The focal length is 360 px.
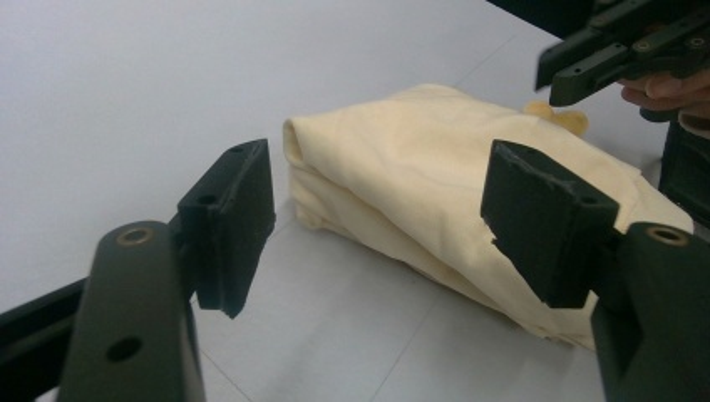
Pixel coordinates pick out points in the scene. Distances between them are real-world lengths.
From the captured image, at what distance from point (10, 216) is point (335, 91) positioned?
0.724 feet

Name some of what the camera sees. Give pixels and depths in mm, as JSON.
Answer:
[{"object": "cloth", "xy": [436, 193], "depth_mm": 170}]

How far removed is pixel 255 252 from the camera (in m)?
0.095

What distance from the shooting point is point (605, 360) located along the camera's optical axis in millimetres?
71

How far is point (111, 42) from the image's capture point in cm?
27.6

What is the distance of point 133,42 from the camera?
0.924 feet

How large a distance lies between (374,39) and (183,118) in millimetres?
211

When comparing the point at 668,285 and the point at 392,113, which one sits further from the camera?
the point at 392,113

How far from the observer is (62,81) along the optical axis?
0.790 ft

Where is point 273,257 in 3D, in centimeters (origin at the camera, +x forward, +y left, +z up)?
(19.8, 4.4, -3.0)

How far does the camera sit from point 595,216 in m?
0.076

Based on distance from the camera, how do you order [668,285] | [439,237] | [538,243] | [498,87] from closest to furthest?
[668,285] < [538,243] < [439,237] < [498,87]

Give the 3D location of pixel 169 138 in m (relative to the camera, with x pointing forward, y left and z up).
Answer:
(0.231, 0.118, 0.040)

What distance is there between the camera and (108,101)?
239mm

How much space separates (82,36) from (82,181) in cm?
14.8

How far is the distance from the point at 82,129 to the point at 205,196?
0.199 meters

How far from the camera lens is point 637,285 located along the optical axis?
6.3 cm

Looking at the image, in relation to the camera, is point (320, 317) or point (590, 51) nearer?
point (320, 317)
